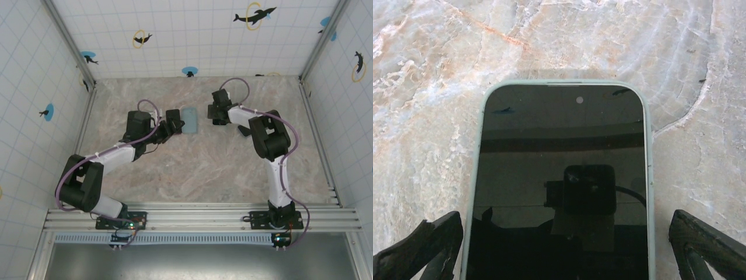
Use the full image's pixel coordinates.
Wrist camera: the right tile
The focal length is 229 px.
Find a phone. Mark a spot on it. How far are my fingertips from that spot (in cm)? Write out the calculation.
Where the fingertips would meet: at (566, 223), depth ≈ 9.5 cm
Phone: at (559, 175), depth ≈ 9.3 cm
Ahead = object depth - fingertip depth = 9.3 - 9.5 = -0.2 cm
Right of the fingertips ≈ -0.3 cm
Down from the fingertips ≈ -2.0 cm
Total distance = sqrt(ahead^2 + right^2 + down^2) = sqrt((-0.2)^2 + (-0.3)^2 + (-2.0)^2) = 2.0 cm
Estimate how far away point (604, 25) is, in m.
0.124
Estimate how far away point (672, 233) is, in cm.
9.3
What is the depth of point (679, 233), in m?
0.087
